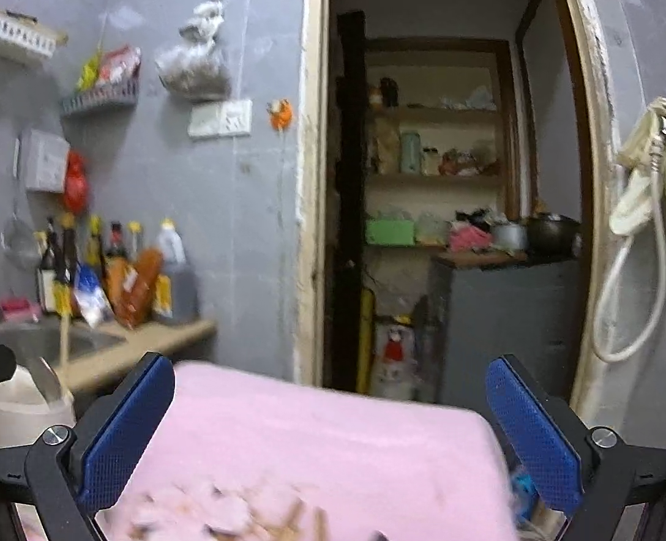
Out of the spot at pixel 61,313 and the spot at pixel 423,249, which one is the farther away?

The spot at pixel 423,249, by depth.

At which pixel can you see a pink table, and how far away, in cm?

330,444, 40 cm

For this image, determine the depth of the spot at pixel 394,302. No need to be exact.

207 cm, roughly.

